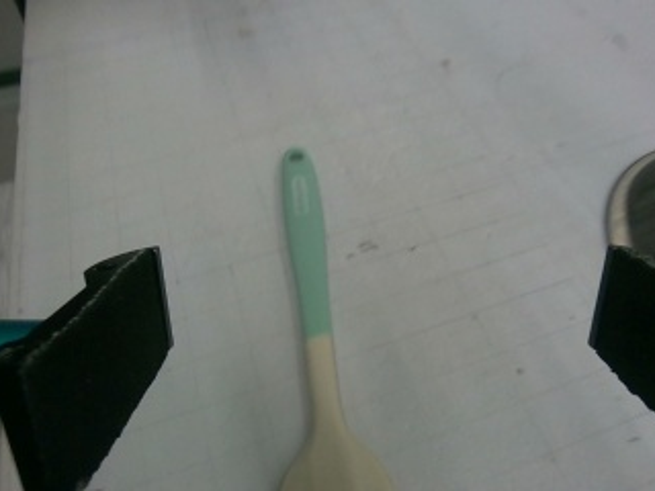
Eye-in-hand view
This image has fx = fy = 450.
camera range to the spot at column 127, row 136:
24.6 centimeters
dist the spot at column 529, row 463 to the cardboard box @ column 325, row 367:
Cardboard box not found
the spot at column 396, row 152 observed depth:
23.4 centimeters
